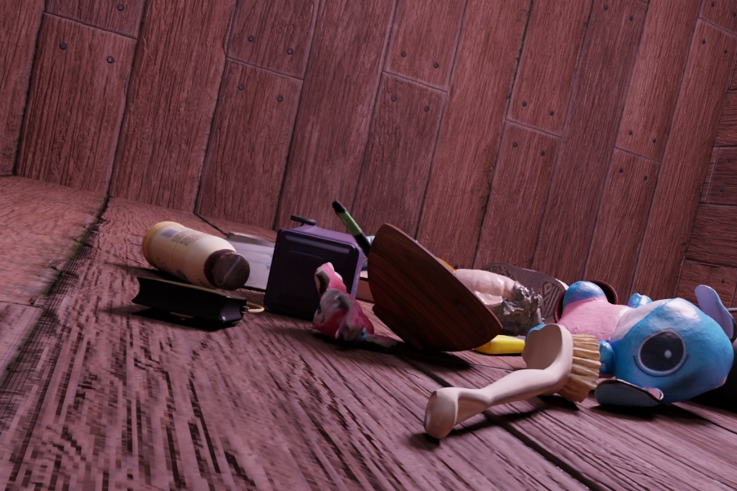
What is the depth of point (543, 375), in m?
0.491
